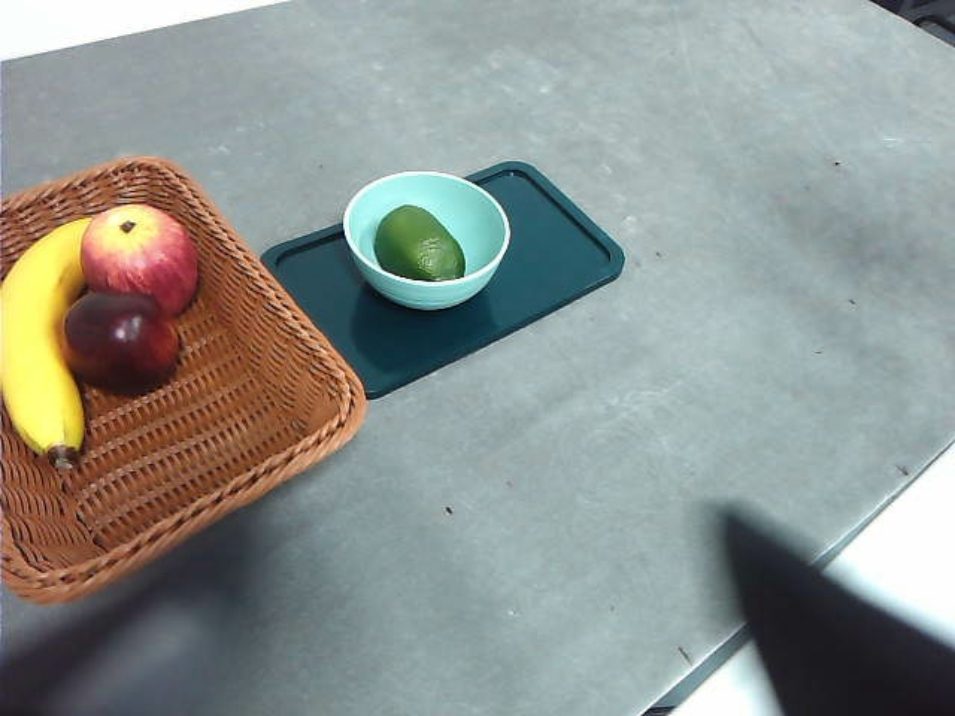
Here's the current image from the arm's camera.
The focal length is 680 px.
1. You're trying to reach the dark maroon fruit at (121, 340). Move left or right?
Left, judging by the image.
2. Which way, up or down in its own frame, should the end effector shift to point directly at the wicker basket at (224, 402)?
It's down in the gripper's frame.
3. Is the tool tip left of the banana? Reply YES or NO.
NO
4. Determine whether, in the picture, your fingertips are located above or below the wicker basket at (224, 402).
In the picture, the fingertips are below the wicker basket at (224, 402).
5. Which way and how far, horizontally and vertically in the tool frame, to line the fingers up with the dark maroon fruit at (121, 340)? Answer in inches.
You'd move 8.5 in left and 2.3 in down.
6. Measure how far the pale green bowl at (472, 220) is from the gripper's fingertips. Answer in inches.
16.9 in, roughly.
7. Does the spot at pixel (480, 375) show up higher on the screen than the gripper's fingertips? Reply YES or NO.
YES.
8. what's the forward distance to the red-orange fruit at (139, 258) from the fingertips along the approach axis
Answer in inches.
Estimated 12.5 in.
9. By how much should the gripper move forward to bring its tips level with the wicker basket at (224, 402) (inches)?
About 11.9 in along the axis.
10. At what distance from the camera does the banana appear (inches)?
The camera is 15.9 in from the banana.
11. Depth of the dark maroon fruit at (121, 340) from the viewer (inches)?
15.8 in or so.
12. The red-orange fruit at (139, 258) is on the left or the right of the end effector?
Easy: left.
